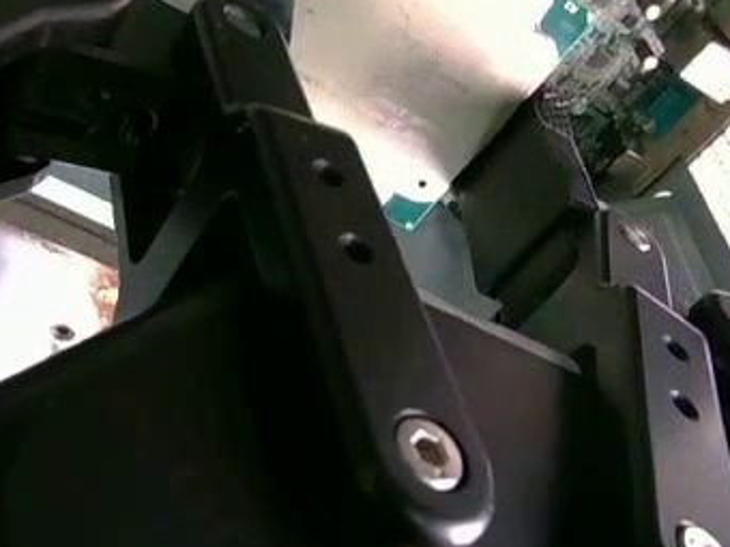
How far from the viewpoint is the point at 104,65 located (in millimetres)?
103

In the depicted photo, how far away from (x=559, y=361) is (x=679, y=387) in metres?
0.01

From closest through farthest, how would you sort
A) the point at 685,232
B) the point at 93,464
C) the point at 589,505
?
the point at 93,464 → the point at 589,505 → the point at 685,232

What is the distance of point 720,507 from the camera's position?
3.40 inches

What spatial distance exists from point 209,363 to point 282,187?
2.0cm

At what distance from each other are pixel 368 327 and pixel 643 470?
32mm

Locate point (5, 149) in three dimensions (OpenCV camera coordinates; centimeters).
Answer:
(-4.6, -1.6, 10.7)

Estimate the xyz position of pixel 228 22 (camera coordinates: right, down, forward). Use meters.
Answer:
(-0.018, -0.033, 0.111)

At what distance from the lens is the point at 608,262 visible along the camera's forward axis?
0.12m

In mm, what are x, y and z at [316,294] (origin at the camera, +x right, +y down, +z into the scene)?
(-4, 2, 76)

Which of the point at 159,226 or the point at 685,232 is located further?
the point at 685,232

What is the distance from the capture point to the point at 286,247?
81 millimetres

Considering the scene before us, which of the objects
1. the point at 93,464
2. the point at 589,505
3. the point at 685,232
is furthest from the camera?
the point at 685,232

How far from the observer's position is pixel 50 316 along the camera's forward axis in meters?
0.44

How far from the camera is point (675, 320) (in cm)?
11.1

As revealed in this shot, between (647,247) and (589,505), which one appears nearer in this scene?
(589,505)

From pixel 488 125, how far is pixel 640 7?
211mm

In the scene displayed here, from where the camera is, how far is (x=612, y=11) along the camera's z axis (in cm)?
33.5

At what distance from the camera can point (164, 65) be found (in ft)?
0.36

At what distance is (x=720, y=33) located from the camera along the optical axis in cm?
32.0

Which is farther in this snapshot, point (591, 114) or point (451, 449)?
point (591, 114)

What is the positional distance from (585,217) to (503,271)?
0.060ft
